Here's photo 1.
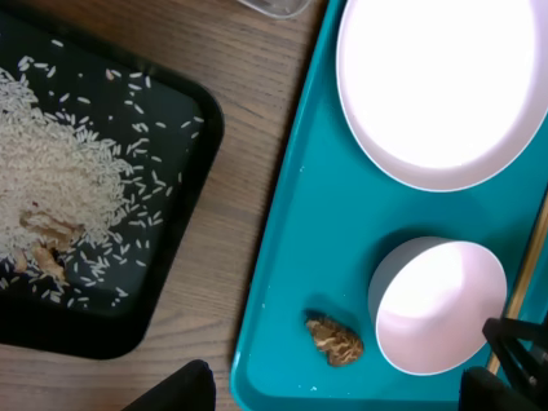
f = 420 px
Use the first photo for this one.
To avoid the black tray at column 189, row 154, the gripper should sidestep right.
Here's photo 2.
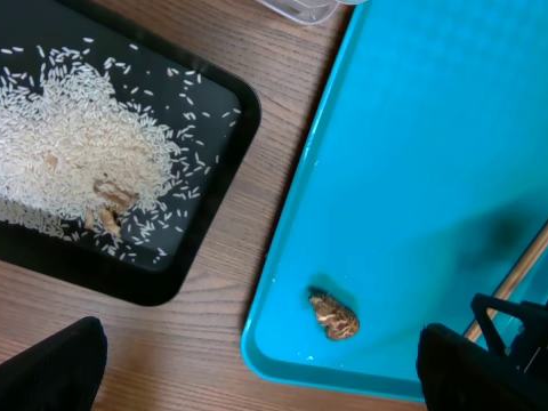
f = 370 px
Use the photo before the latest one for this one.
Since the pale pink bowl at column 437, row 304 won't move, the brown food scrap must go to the right in the image to meet it.
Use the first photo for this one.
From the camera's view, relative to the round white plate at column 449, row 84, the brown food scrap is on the left.
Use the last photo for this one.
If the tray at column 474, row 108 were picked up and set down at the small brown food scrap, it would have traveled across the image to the left.
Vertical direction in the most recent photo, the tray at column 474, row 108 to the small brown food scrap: down.
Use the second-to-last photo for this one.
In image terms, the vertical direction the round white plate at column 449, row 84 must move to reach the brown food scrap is down.
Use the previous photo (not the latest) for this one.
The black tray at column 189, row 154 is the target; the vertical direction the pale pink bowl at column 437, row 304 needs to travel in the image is up.
